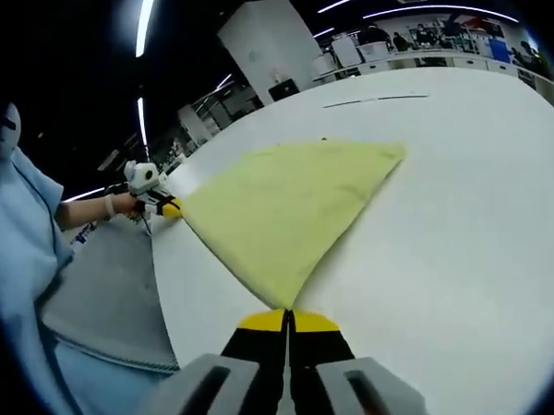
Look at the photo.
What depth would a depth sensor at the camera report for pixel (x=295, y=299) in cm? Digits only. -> 12.4
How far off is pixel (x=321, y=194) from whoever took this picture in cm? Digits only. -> 18.4
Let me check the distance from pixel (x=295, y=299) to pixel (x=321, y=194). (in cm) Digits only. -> 10.2
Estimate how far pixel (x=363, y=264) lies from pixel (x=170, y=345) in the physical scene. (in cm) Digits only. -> 21.0
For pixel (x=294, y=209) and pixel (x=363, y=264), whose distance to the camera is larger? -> pixel (x=294, y=209)
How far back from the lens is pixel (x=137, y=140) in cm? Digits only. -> 446.2
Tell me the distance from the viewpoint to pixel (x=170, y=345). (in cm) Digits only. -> 14.9
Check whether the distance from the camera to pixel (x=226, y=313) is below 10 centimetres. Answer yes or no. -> No.
